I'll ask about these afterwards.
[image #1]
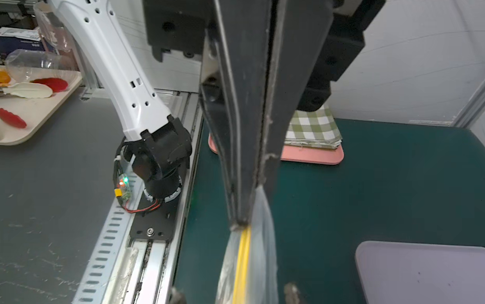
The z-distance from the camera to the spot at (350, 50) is 12.8 centimetres.
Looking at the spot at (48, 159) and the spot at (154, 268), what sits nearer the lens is the spot at (154, 268).
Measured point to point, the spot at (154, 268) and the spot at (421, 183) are 58.1 centimetres apart.
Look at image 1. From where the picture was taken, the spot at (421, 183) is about 60.1 centimetres away.
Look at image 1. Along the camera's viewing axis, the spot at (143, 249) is 42.2 centimetres out.
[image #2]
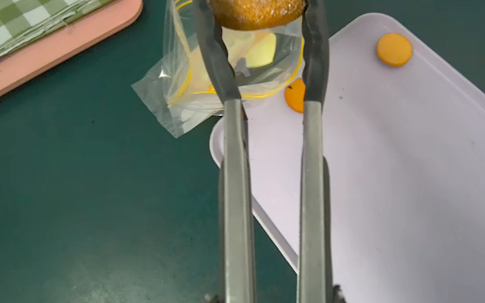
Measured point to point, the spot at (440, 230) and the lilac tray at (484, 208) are 5.3 centimetres apart.
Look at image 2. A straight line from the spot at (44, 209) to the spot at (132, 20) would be 22.8 centimetres long.
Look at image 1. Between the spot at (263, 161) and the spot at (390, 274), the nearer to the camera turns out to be the spot at (263, 161).
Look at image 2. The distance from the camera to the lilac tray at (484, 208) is 28.0 centimetres.
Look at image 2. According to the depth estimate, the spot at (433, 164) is 30.0 centimetres from the camera.
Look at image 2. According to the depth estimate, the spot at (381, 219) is 28.6 centimetres from the camera.
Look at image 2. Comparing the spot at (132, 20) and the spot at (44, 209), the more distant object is the spot at (132, 20).
